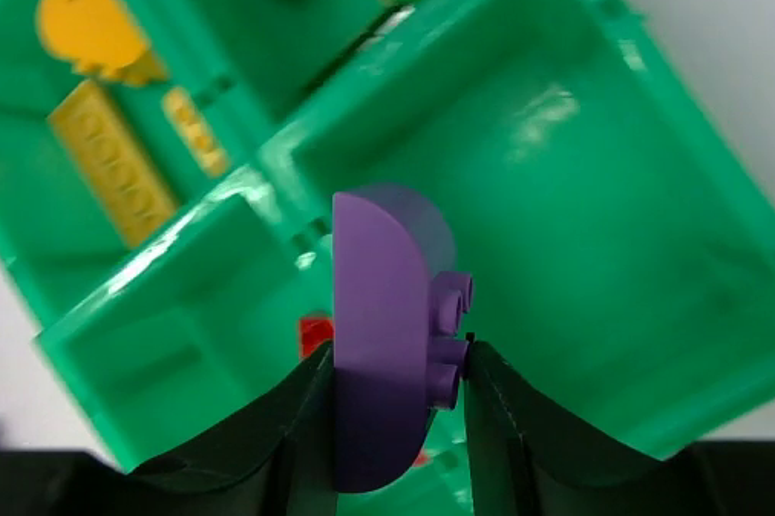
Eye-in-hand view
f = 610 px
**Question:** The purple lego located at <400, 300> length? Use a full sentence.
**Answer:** The actual length of the purple lego located at <400, 300> is close to 58mm.

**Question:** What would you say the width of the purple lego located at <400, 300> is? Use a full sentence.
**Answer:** The physical width of the purple lego located at <400, 300> comes out to 25mm.

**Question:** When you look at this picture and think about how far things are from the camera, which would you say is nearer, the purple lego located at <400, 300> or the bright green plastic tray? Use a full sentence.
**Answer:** From the camera's viewpoint, the closer of the purple lego located at <400, 300> and the bright green plastic tray is the purple lego.

